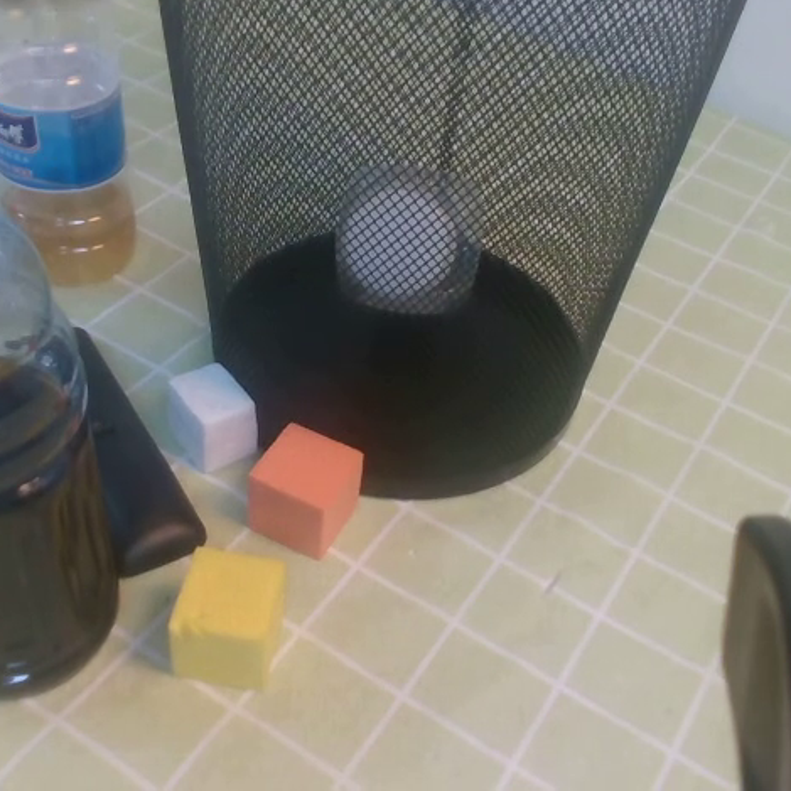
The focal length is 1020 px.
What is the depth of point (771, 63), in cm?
74.1
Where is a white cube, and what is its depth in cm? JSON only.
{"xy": [213, 415], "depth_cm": 44.8}
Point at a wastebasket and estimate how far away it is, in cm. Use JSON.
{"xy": [400, 115], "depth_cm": 34.6}
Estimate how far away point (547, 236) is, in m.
0.39
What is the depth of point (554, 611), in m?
0.44
